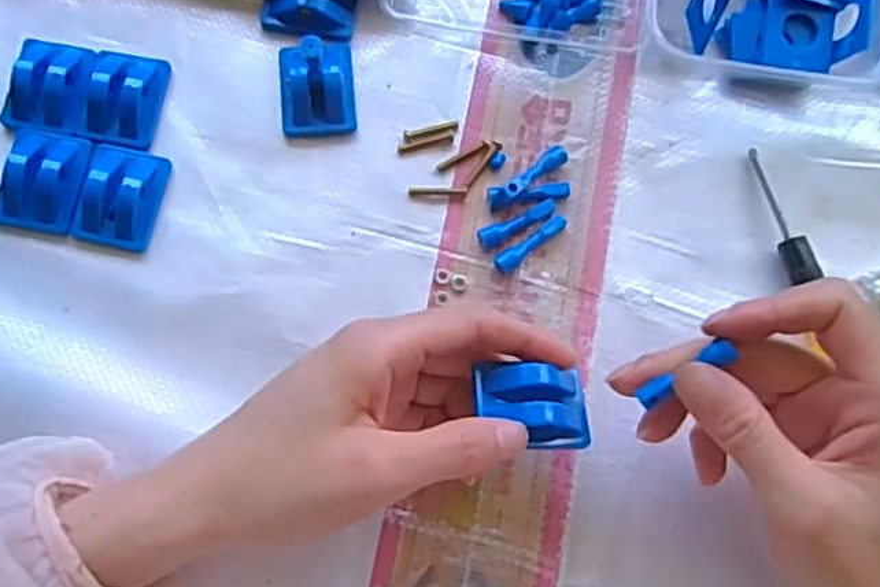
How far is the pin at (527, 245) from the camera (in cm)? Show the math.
Endpoints: (496, 271), (565, 218)
Actual size ≈ 3.9 cm
Size in pixels = √((565 - 496)² + (271 - 218)²) = 87 px
Focal length ≈ 810 px
Distance = focal length × actual size / size in pixels = 810 × 3.9 / 87 = 36.3 cm
